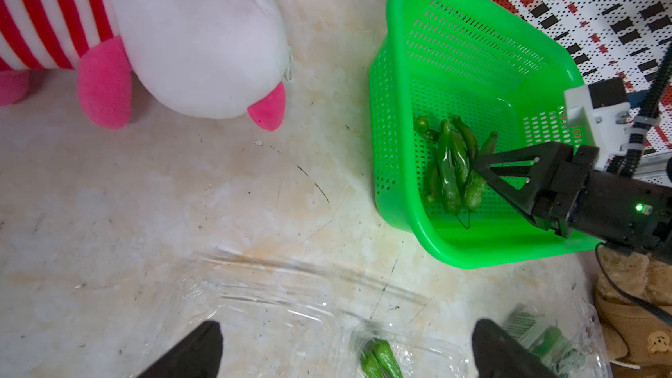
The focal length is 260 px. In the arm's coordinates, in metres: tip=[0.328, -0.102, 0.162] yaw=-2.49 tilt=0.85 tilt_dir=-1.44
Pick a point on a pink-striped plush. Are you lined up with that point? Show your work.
Pink-striped plush: pixel (193, 34)
Spot straight below the gripper: (257, 289)
Error right in the picture ≈ -0.065 m
Error up in the picture ≈ 0.149 m
Picture right, in the arm's axes = (cos(yaw), sin(yaw)) = (cos(-2.49), sin(-2.49)) = (-0.795, -0.606)
Picture up, in the arm's axes = (-sin(yaw), cos(yaw)) = (0.606, -0.795)
Move = error right · picture right + error up · picture up = -0.065 · (-0.795, -0.606) + 0.149 · (0.606, -0.795) = (0.142, -0.079) m
New position = tip + move = (0.328, -0.102) + (0.142, -0.079) = (0.470, -0.181) m
Distance to move = √(0.142² + (-0.079)²) = 0.162 m
Lined up (within 0.02 m)? 0.162 ≥ 0.02, so no
